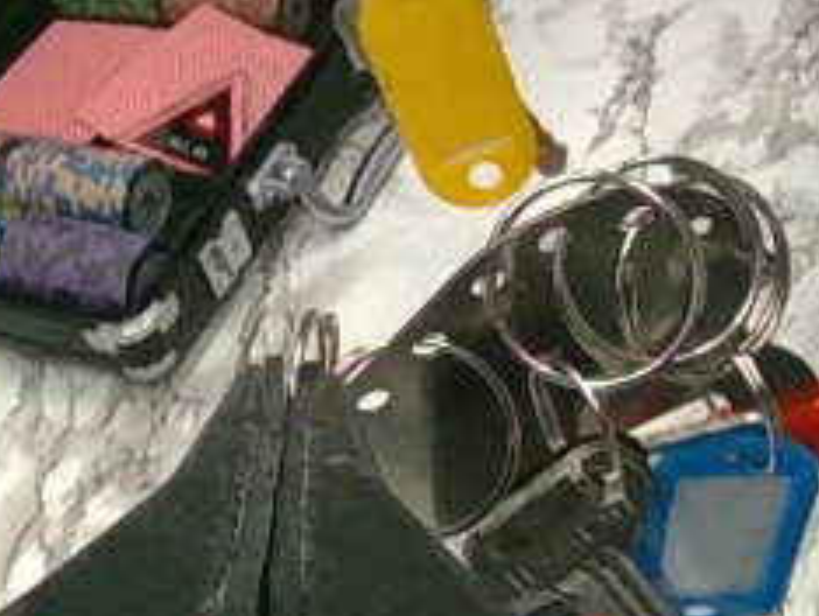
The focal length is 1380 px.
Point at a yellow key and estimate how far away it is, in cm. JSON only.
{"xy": [439, 64], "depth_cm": 23.0}
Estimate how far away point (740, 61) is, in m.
0.619
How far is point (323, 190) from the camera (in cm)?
61.2
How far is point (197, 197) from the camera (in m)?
0.583
